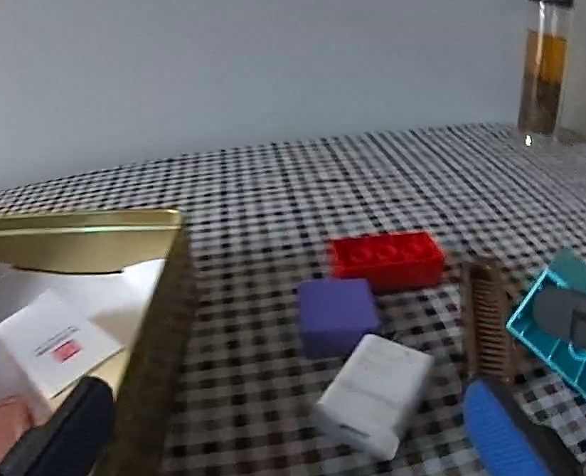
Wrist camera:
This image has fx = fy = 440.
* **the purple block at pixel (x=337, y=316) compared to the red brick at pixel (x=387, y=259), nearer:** the purple block
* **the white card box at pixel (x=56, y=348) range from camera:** 6.6 inches
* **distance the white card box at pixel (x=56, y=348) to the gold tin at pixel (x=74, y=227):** 3.8 inches
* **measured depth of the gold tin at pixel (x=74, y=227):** 9.5 inches
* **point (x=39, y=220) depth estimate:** 9.5 inches
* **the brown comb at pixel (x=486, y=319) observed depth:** 8.2 inches
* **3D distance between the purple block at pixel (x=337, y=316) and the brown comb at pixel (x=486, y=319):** 3.1 inches
